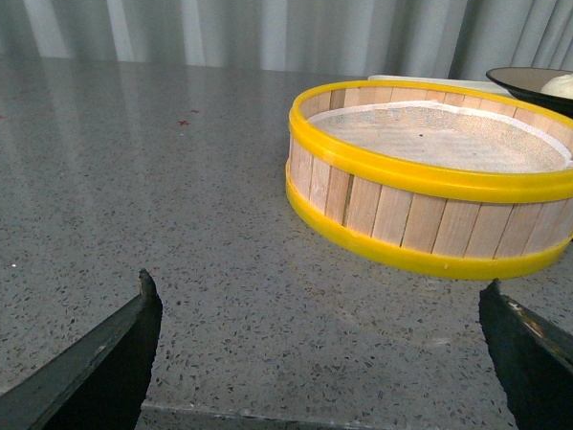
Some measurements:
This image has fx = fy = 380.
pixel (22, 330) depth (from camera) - 17.8 centimetres
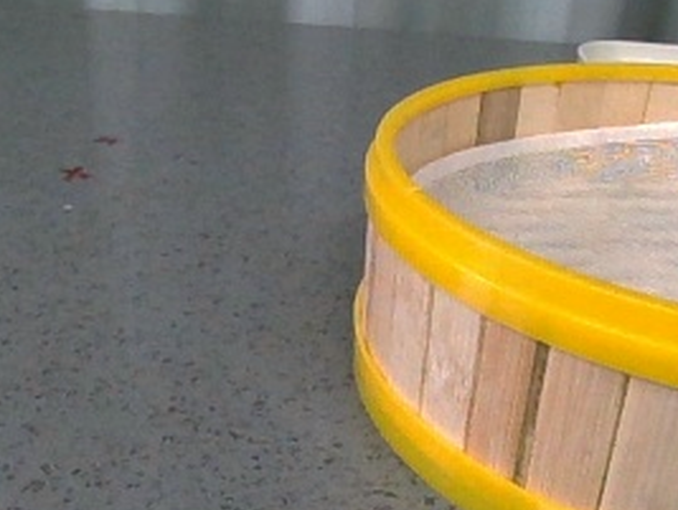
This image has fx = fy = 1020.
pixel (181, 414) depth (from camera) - 27.1 centimetres
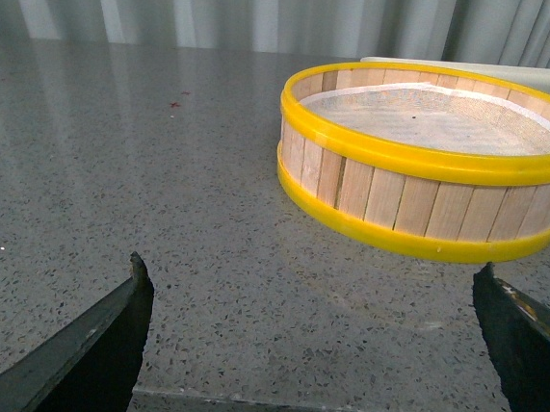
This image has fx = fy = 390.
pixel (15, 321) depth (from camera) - 17.7 centimetres
